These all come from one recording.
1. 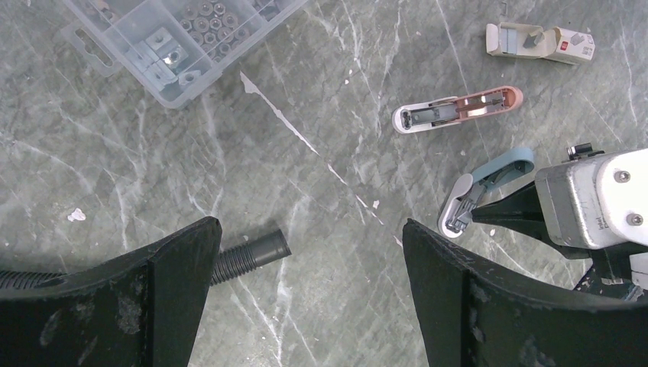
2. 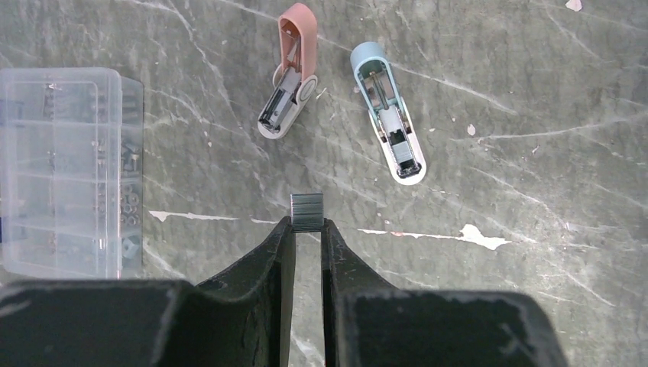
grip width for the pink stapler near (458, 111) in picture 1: 26 mm
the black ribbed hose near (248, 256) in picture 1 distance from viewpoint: 277 mm
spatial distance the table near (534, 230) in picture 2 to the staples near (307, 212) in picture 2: 201 mm
